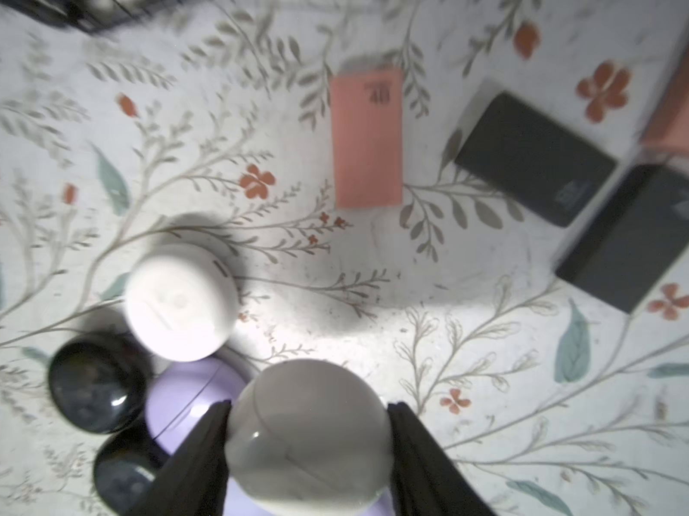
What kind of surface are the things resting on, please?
A white surface with a floral pattern.
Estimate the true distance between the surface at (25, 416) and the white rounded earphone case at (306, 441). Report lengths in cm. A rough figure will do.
About 20 centimetres.
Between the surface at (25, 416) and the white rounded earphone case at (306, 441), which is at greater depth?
The surface at (25, 416).
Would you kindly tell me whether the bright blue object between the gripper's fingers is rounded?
It's rounded, but pale grey-white, not blue.
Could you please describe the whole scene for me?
A gripper holds a pale rounded object above a white surface with a leafy floral print. Glossy rounded objects in white, black and lavender are grouped at the lower left. Pinkish-red and black rectangular pieces lie toward the top and right.
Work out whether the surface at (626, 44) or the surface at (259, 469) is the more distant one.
The surface at (626, 44).
